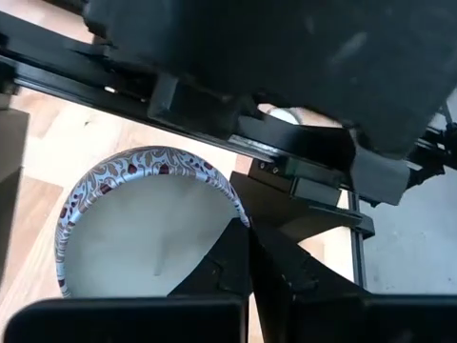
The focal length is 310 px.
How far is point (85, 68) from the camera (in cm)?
8.7
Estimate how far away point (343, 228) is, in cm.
43.4
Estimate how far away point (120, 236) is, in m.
0.10
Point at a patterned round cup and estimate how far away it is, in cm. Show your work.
Position in the image: (151, 206)
Edge pixels: (61, 289), (208, 163)
Span in the image = √((208 - 61)² + (289 - 163)²) = 194 px
Physical span ≈ 6.2 cm
Depth = focal length · physical span / span in the image = 310 · 6.2 / 194 = 9.9 cm
